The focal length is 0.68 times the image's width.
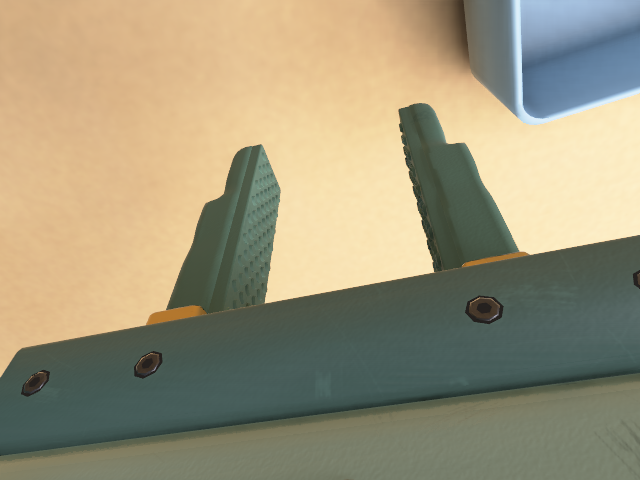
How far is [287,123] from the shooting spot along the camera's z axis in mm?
205

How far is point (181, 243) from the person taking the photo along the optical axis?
0.24 meters

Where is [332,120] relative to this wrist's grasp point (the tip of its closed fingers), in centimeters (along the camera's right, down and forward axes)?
(0.1, -2.6, 5.6)

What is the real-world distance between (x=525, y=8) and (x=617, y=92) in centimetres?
5.2

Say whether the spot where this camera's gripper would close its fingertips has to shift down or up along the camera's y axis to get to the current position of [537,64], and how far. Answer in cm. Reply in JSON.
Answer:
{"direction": "up", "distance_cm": 4.3}

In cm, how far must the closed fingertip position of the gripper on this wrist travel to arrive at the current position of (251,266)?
5.7

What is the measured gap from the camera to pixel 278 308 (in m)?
0.07

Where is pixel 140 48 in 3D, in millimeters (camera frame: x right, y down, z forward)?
(-74, -79, 181)

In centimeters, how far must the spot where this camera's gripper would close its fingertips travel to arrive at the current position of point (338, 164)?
7.1

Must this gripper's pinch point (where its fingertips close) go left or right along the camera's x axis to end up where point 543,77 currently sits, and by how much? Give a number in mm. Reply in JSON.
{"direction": "right", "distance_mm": 83}

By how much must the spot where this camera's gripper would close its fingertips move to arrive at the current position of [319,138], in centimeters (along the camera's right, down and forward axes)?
(-0.6, -1.9, 6.1)

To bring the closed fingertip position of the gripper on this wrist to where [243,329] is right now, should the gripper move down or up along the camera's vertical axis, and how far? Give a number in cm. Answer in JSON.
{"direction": "down", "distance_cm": 4.4}

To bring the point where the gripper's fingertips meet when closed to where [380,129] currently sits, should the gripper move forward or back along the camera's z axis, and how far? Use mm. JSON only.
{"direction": "forward", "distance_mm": 61}

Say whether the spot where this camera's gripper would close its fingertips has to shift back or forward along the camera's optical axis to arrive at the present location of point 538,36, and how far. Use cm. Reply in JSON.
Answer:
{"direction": "forward", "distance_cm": 3.2}

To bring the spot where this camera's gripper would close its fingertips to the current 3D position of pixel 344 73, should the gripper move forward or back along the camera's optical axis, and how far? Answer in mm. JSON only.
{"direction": "forward", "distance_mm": 43}

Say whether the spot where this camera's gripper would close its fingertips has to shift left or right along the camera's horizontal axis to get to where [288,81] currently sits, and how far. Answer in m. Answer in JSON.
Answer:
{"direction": "left", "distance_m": 0.019}

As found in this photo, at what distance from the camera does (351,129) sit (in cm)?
20.9

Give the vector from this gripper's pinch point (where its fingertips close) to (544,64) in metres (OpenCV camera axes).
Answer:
(0.087, -0.043, 0.032)

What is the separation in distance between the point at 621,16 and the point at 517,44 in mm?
80
